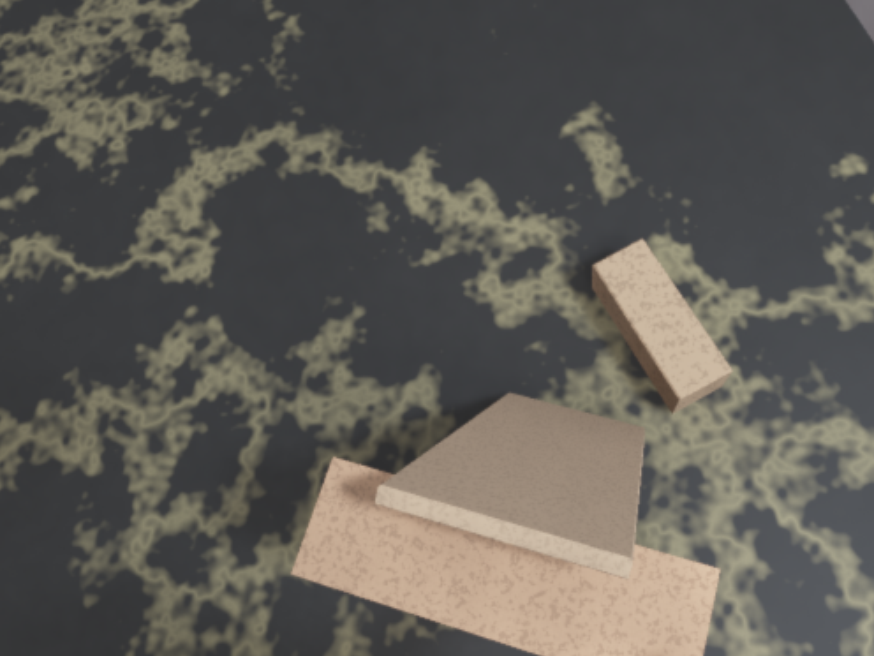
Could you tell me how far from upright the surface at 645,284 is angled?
90°

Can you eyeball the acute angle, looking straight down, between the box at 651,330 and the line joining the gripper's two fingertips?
61°

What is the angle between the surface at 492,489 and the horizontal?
66°

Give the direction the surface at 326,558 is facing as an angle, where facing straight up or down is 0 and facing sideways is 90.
0°

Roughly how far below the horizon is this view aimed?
67°

